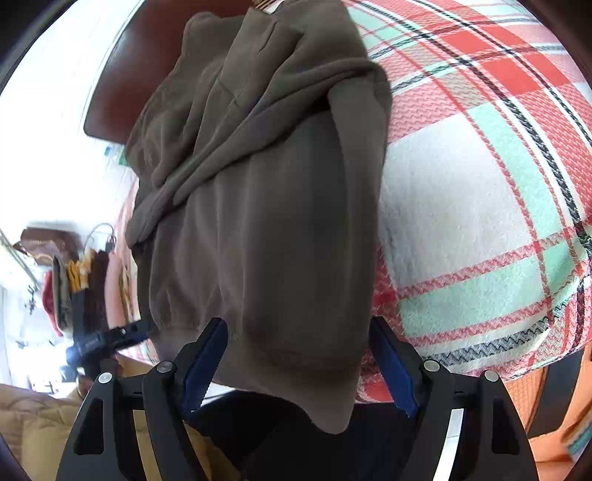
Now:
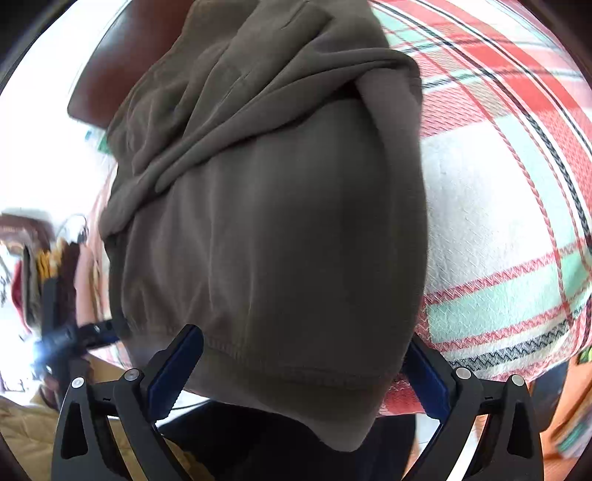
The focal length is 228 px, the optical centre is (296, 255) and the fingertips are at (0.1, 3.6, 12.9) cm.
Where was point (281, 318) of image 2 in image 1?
[271, 308]
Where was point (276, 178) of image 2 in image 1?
[265, 190]
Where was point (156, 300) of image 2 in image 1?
[179, 300]
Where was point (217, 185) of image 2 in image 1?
[222, 198]
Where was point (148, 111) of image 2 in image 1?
[160, 131]
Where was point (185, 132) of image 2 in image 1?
[194, 151]
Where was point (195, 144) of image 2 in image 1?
[203, 161]
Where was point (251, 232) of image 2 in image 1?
[248, 236]
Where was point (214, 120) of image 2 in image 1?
[216, 140]
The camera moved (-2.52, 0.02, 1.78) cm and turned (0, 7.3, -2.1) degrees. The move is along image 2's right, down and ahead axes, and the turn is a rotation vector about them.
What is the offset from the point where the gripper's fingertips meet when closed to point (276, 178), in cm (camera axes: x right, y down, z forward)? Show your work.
Match in image 1: (265, 190)
Lens distortion: small
Corrected for the turn = (265, 190) rotated by (0, -7.3, 2.1) degrees = (237, 187)
Parallax in x = 237 - 276 = -39 px
Pixels from centre = 237 - 296 = -59 px
Depth = (focal length * move right - pixels from centre * move ahead) / parallax = (228 * (-2.52) - (-59) * 1.78) / (-39) = (-574.56 - (-105.02)) / (-39) = -469.54 / (-39) = 12.0 cm
Right of the camera ~ -1.1 cm
Down from the camera ~ -4.3 cm
Offset = (right, down, depth) - fingertips = (-1.1, -4.3, 12.0) - (0.1, 3.6, 12.9) = (-1.2, -7.9, -0.9) cm
If I closed now, would that point be between the fingertips? no
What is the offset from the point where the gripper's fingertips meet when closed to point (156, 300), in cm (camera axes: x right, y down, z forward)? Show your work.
Match in image 1: (179, 300)
Lens distortion: too large to triangulate
Depth by eye ~ 18.4 cm
Right of the camera ~ -13.4 cm
Down from the camera ~ 4.2 cm
Offset = (right, down, depth) - fingertips = (-13.4, 4.2, 18.4) - (0.1, 3.6, 12.9) = (-13.5, 0.6, 5.5) cm
If I closed now, would that point be between the fingertips? no
